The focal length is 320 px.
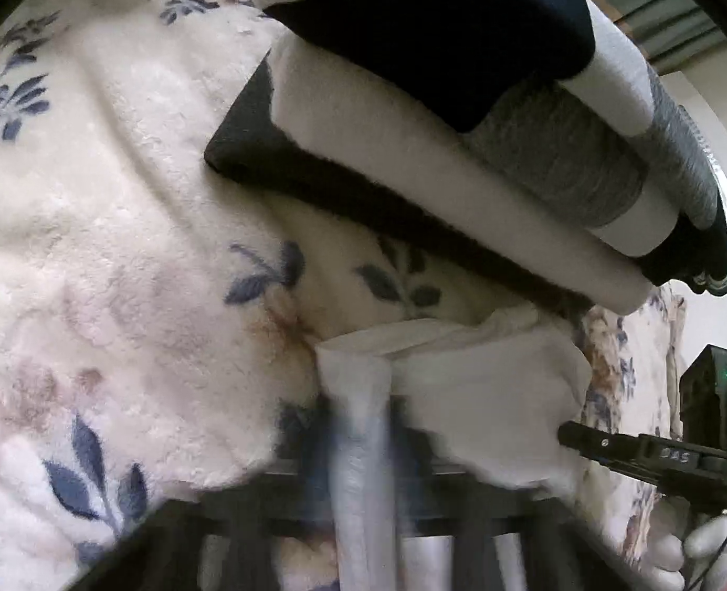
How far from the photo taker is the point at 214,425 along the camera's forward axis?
0.10 metres

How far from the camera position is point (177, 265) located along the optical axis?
0.11 m

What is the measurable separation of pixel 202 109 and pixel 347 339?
0.431 ft

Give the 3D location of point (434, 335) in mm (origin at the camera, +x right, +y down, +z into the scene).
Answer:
(34, 19, 152)

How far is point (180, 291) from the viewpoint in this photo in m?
0.11

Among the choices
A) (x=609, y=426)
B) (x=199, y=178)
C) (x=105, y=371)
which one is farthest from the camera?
(x=609, y=426)

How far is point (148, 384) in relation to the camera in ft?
0.31

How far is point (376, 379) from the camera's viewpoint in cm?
12.9

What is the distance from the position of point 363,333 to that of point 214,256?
0.07 metres

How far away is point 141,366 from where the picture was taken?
0.09 metres

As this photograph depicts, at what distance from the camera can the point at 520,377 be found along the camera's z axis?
0.545 ft

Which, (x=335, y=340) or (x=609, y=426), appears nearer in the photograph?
(x=335, y=340)

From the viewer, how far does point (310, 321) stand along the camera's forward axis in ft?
0.43

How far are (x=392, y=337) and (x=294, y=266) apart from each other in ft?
0.17

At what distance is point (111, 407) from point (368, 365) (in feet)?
0.34

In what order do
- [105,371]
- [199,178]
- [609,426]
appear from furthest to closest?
[609,426], [199,178], [105,371]

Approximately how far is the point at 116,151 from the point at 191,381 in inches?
4.18

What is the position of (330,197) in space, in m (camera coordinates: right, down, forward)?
(-0.015, -0.045, 0.143)

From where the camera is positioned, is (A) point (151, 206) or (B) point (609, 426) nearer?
(A) point (151, 206)

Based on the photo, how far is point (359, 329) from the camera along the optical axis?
140mm

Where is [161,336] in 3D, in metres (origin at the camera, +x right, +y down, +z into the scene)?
(-0.073, 0.014, 0.101)
